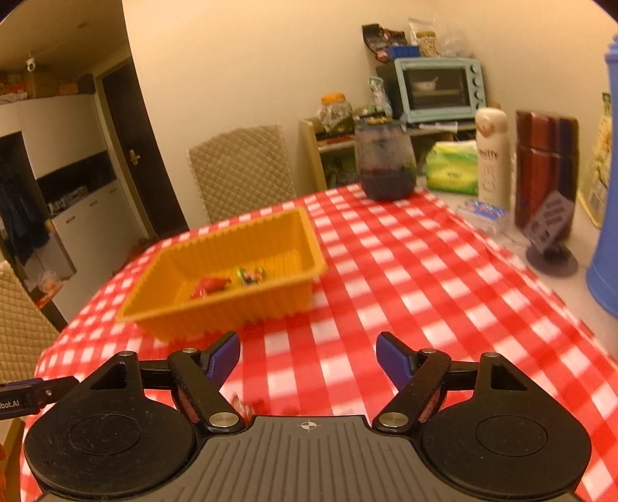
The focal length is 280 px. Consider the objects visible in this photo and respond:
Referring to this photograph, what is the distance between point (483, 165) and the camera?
0.427 m

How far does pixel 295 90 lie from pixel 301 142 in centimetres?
27.8

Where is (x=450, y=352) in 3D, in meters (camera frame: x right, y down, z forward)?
(0.137, 0.083, 0.248)

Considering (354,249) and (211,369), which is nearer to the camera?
(211,369)

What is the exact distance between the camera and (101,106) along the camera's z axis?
2201mm

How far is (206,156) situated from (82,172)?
7.122 feet

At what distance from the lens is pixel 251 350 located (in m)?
0.317

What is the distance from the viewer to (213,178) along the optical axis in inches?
46.67

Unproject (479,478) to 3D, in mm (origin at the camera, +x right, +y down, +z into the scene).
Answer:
(31, 38, 35)

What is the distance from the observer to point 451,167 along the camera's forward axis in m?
0.545

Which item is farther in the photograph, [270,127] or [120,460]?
[270,127]

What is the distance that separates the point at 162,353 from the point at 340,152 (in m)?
1.306

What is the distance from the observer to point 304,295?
332 mm

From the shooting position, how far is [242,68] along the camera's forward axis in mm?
1156

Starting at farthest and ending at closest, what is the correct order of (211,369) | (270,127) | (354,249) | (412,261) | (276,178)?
(276,178)
(270,127)
(354,249)
(412,261)
(211,369)

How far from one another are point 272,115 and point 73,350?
4.284 feet

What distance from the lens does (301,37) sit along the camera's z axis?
110.6 cm

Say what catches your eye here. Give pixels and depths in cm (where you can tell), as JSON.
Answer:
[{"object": "blue plastic jug", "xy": [606, 232]}, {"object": "dark glass jar", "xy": [386, 162]}, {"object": "green tissue pack", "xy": [452, 166], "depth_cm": 54.3}, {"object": "dark red metal flask", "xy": [547, 170], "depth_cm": 29.6}, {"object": "white bottle", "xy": [493, 158], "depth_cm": 40.2}]
